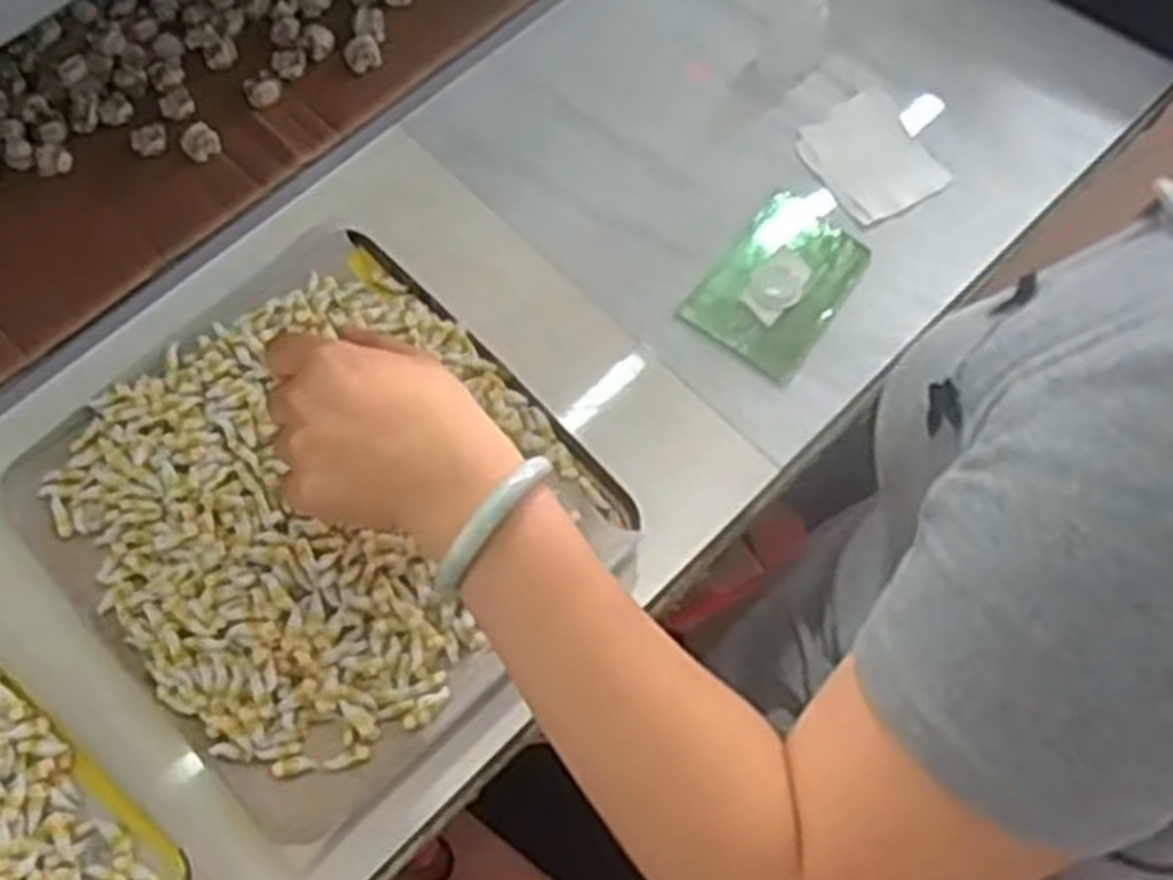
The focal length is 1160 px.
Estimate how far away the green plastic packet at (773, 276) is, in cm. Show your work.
Opposite edges: (831, 196), (728, 350)
Real span ≈ 10.2 cm
Span in the image = √((831 − 728)² + (350 − 196)²) = 185 px
Depth = focal length × real span ÷ span in the image = 1160 × 10.2 ÷ 185 = 64.0 cm
